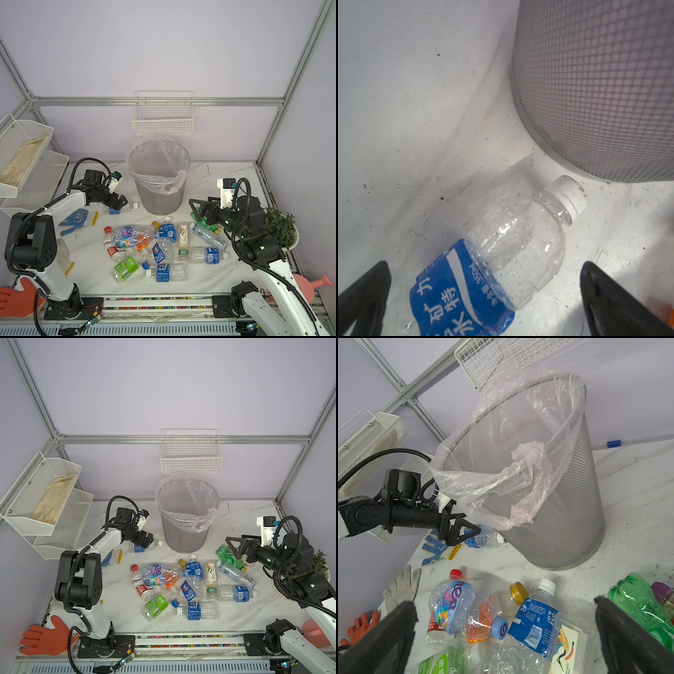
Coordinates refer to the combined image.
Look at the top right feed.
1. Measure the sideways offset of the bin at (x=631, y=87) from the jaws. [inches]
2.4 inches right
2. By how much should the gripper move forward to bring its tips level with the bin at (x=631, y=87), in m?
0.022 meters
